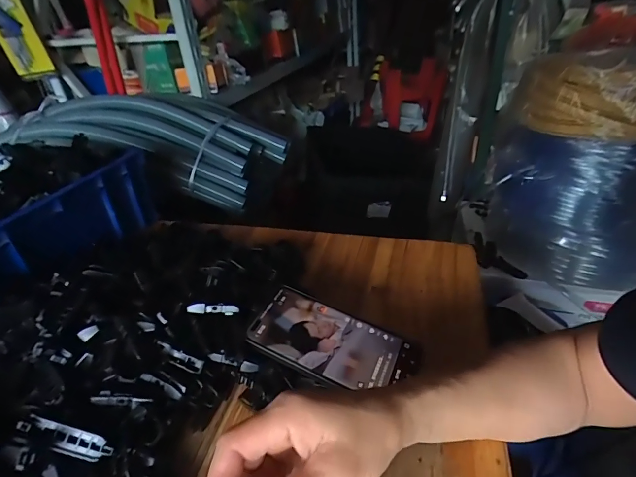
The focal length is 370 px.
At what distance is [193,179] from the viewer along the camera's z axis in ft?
2.548

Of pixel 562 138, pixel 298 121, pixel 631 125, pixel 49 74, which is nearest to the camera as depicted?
pixel 631 125

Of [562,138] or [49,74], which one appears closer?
[562,138]

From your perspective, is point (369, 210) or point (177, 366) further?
point (369, 210)

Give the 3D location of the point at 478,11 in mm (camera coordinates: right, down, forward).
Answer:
(403, -569, 935)

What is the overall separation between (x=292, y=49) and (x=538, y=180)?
3.526 ft

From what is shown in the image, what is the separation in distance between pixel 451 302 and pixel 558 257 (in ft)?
1.709

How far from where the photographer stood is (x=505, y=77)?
0.947 m

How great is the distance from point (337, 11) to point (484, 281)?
1488 millimetres

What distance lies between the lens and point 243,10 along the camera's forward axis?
1153 mm

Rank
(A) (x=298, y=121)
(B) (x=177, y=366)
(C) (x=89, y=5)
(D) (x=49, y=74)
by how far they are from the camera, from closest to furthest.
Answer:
(B) (x=177, y=366), (C) (x=89, y=5), (D) (x=49, y=74), (A) (x=298, y=121)

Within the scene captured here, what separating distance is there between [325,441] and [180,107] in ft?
2.616

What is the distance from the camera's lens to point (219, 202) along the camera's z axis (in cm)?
81.0

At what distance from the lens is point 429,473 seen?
285mm

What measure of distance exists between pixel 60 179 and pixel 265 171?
3.366 ft

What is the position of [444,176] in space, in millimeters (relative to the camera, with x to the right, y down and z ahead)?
(396, -195, 1166)

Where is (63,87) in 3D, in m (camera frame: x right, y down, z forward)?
(-0.717, -0.426, 1.052)

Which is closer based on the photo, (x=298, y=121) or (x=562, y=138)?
(x=562, y=138)

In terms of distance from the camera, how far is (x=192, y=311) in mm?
357

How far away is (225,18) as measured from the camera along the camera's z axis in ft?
3.317

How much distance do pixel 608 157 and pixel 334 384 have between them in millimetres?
707

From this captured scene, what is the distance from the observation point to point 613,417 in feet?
0.989

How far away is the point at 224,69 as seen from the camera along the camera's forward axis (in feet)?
3.349
